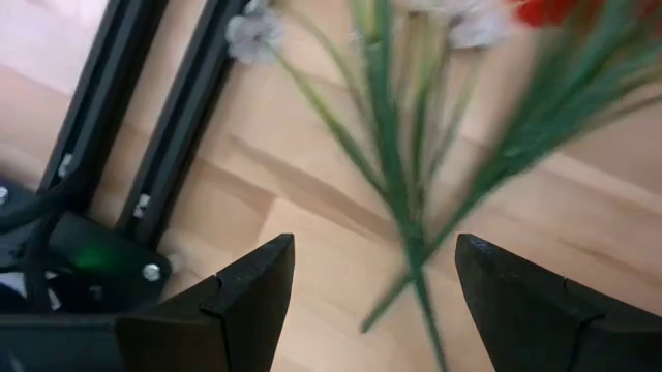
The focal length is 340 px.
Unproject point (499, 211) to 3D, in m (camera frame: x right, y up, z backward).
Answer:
(0.102, -0.014, -0.205)

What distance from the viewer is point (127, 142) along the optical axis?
0.21 meters

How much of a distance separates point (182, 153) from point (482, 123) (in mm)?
180

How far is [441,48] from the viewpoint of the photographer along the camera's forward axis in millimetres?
200

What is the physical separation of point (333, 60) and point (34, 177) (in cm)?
20.3

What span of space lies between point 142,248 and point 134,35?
125mm

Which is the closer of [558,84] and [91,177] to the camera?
[558,84]

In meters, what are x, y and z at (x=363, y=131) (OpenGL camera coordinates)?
(0.018, 0.035, -0.206)

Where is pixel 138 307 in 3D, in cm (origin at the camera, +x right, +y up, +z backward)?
(-11.6, -7.0, -19.6)

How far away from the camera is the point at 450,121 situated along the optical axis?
0.20m

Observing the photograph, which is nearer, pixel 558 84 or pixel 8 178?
pixel 558 84

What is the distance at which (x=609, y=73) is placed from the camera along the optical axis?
0.592 feet

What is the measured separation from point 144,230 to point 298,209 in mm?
94

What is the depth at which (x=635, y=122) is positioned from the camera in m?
0.20

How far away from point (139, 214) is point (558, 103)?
0.25 metres

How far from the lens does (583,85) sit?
0.597ft

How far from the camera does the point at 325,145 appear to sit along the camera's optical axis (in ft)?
0.68

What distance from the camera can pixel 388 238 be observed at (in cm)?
20.9

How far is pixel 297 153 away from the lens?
209 millimetres

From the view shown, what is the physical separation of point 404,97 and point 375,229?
8.2 cm
